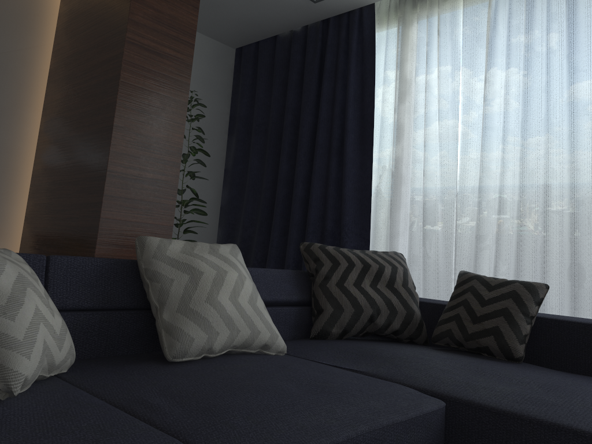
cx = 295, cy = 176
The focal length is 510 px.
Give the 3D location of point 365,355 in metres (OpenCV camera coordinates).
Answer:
(0.26, 0.67, 1.92)

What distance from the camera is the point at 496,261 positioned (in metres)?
2.93

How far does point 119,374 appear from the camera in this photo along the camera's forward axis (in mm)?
1395

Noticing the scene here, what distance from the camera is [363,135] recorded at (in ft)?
12.0

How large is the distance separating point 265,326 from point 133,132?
1.53 m

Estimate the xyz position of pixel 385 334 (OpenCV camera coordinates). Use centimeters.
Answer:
(41, 72, 232)

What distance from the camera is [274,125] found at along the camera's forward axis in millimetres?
4276

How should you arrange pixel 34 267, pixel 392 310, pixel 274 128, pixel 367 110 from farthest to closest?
1. pixel 274 128
2. pixel 367 110
3. pixel 392 310
4. pixel 34 267

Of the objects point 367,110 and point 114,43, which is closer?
point 114,43

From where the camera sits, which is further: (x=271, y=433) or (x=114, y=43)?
(x=114, y=43)

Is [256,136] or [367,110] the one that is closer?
[367,110]

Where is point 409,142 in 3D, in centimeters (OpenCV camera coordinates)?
(78, -23, 352)

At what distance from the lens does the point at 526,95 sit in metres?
2.95

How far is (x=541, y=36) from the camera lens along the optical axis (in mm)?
3020

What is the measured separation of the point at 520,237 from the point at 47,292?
239cm

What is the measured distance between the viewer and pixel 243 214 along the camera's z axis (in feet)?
14.2

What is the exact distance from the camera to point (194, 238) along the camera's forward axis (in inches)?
172

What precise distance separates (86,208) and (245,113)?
6.69 ft

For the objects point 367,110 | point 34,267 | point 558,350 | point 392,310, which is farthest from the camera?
point 367,110

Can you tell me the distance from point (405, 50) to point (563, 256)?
1712 millimetres

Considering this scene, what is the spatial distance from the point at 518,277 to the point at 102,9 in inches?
114

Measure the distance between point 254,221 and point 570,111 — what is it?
249cm

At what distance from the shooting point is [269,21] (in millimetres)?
4190
